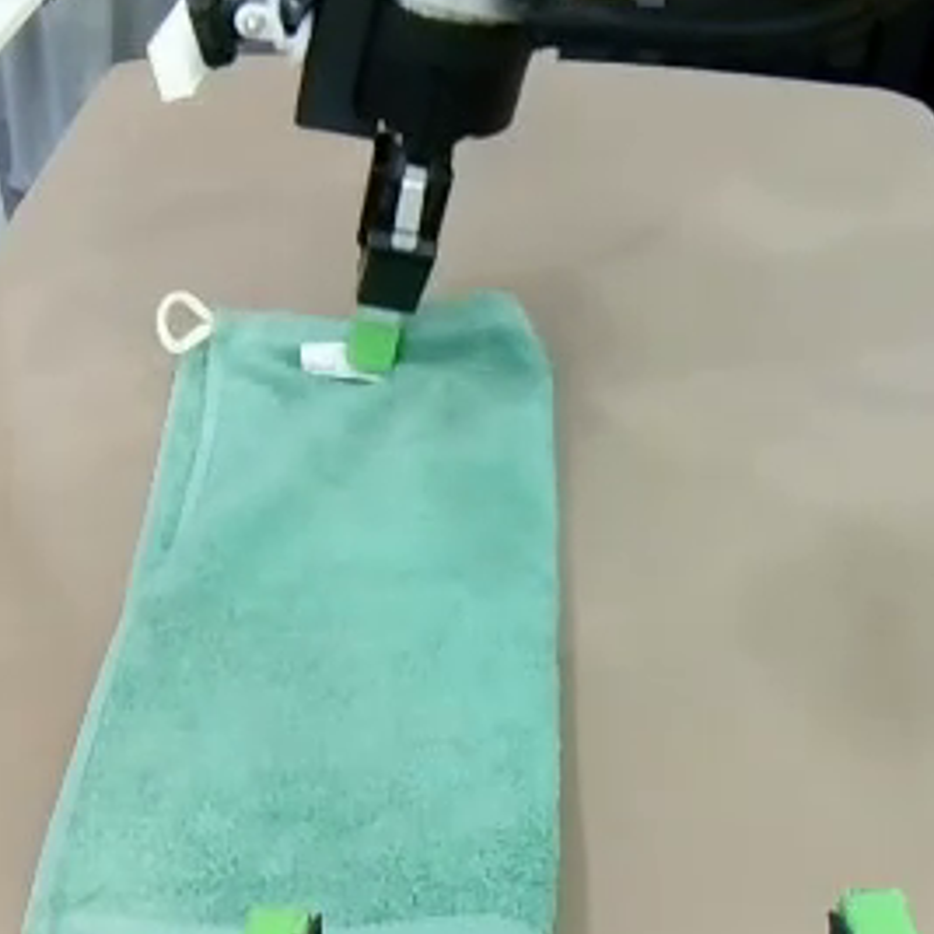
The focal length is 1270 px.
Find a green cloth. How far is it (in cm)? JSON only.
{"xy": [320, 725], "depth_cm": 46.1}
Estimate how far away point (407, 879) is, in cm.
42.1
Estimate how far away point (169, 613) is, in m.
0.49
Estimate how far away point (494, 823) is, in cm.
43.8
